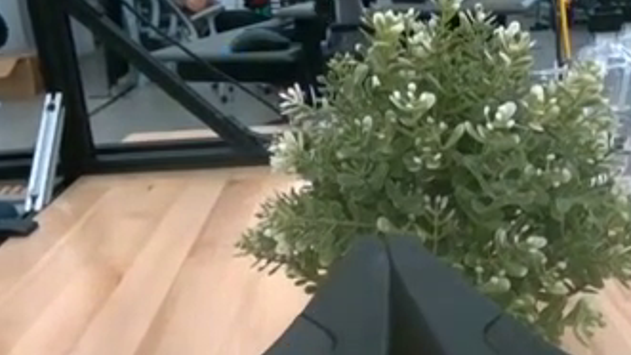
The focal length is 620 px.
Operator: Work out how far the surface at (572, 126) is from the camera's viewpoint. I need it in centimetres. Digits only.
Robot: 24.6
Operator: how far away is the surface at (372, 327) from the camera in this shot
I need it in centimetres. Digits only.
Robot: 7.1
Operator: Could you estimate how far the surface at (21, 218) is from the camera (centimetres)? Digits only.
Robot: 65.3
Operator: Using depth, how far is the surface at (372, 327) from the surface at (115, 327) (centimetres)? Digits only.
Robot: 42.5
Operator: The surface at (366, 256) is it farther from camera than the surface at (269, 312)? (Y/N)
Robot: N.
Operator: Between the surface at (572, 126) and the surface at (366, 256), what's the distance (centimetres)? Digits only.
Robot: 18.2
